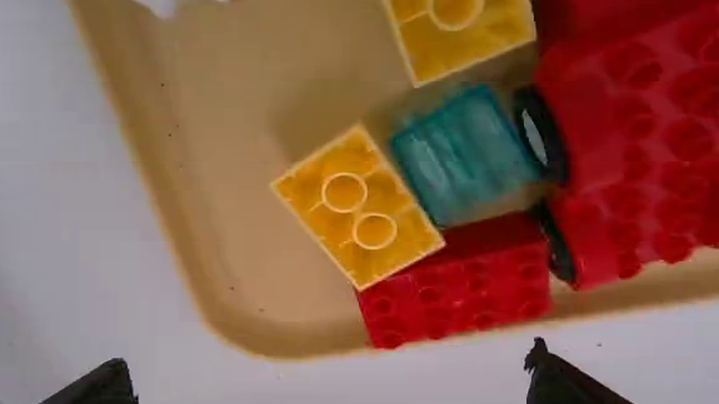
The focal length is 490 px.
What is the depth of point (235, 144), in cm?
15.8
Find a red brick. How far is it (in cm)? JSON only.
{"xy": [457, 283], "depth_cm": 16.2}
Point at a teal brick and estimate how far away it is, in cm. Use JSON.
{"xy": [465, 155], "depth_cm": 14.6}
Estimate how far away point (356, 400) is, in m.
0.23
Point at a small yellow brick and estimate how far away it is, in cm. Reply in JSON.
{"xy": [359, 208], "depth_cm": 14.7}
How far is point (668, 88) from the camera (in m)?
0.11
